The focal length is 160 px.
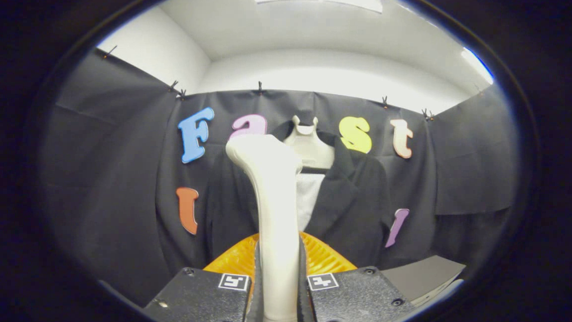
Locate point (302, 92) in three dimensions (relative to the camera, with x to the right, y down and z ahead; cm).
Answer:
(9.9, -46.0, 88.1)

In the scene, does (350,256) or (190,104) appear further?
(190,104)

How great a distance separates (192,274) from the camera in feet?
0.177

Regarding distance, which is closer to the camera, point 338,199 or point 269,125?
point 338,199

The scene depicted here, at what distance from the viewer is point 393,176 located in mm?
735

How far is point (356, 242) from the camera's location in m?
0.261

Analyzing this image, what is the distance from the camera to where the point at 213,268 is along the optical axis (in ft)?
0.230

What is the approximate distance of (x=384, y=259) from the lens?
0.654m

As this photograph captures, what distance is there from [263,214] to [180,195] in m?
0.806

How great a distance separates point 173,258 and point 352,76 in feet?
5.911

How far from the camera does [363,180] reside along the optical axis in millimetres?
315

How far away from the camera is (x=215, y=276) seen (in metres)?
0.057

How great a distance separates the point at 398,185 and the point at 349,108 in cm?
57.1

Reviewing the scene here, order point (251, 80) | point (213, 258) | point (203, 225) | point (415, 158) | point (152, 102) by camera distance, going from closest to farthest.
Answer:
point (213, 258) → point (203, 225) → point (152, 102) → point (415, 158) → point (251, 80)

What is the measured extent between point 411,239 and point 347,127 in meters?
0.877

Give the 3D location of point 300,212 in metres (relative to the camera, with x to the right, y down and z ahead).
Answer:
(0.027, 0.107, 0.281)

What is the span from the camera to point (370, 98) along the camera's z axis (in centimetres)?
89.3
